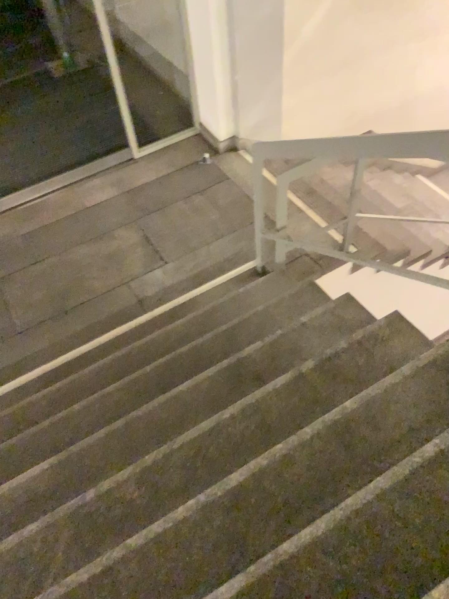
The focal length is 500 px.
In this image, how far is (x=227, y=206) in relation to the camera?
395 cm

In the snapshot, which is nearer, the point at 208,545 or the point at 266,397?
the point at 208,545

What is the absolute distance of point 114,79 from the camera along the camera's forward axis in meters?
3.86

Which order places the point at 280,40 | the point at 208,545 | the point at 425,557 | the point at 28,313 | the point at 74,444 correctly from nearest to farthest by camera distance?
1. the point at 425,557
2. the point at 208,545
3. the point at 74,444
4. the point at 28,313
5. the point at 280,40

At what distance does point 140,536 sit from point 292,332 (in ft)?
4.03

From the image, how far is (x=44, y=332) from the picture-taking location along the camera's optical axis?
3.26m

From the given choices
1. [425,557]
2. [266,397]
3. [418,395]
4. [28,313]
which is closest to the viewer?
[425,557]

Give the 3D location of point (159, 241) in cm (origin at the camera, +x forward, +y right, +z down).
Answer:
(375, -49, -39)

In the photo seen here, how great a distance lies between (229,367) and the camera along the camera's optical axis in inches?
92.5

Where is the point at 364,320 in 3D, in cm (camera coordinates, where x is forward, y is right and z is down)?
(231, 66, 13)

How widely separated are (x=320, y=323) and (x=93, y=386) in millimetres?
1212

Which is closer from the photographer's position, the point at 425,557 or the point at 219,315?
the point at 425,557

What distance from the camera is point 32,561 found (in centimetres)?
167

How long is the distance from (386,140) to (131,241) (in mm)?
2450

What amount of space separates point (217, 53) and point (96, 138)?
1.58 metres

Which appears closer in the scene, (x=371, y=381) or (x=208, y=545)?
(x=208, y=545)

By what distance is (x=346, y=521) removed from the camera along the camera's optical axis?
4.47 ft

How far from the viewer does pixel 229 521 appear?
4.98 ft

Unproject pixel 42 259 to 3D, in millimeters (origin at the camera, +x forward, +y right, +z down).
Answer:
(3719, -1357, -251)

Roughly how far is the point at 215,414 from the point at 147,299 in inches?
55.5

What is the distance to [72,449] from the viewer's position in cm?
214

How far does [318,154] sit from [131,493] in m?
1.49

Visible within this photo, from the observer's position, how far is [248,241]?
3.68m
